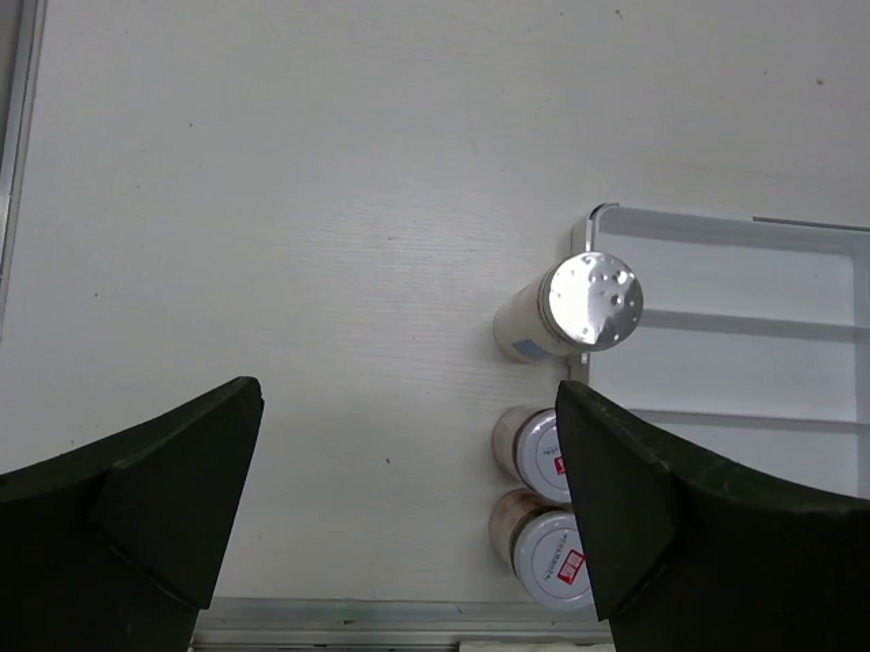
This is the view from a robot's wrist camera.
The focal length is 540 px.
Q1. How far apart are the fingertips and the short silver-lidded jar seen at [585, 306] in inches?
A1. Roughly 7.4 in.

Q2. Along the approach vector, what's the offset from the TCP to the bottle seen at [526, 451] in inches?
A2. The bottle seen at [526, 451]: 3.2 in.

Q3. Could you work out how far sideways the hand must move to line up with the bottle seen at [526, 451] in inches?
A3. 2.8 in to the right or so.

